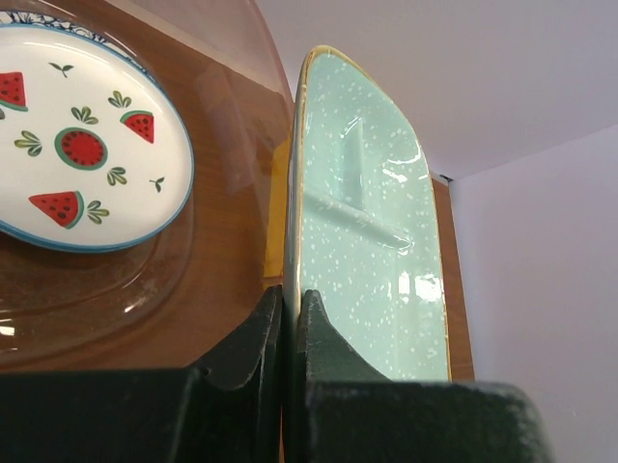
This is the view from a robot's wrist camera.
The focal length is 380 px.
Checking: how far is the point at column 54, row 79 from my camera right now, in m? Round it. 0.33 m
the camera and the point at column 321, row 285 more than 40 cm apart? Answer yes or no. no
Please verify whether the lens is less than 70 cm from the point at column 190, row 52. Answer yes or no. yes
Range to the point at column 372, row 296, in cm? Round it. 20 cm
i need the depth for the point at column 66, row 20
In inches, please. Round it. 14 in
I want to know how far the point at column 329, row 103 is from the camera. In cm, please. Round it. 19 cm
